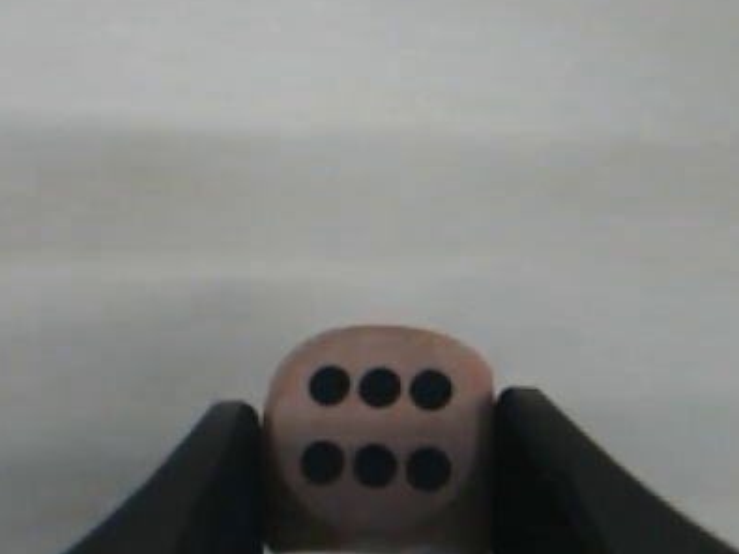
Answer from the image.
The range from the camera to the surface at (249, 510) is 0.11 meters.
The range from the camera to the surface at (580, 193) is 0.22 meters.
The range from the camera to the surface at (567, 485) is 0.09 meters.
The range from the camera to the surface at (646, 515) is 0.09 meters.
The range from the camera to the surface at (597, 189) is 0.22 meters.
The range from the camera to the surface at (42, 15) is 0.18 meters.
